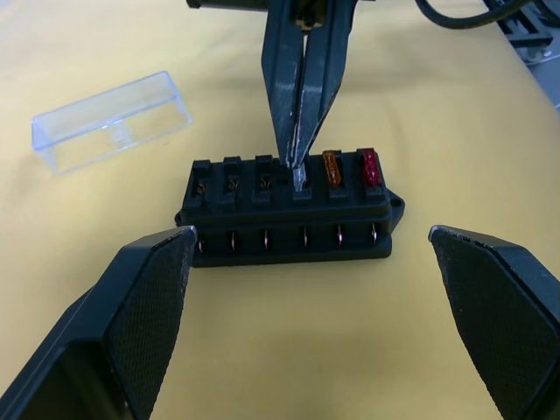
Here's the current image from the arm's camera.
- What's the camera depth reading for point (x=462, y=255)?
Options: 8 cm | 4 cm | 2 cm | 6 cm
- 8 cm
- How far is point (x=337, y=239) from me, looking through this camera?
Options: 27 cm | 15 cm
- 15 cm
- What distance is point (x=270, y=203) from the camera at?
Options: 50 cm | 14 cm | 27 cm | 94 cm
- 14 cm
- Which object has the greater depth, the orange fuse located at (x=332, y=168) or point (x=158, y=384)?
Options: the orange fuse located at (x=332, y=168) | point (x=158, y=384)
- the orange fuse located at (x=332, y=168)
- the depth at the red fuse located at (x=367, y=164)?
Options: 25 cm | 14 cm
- 14 cm
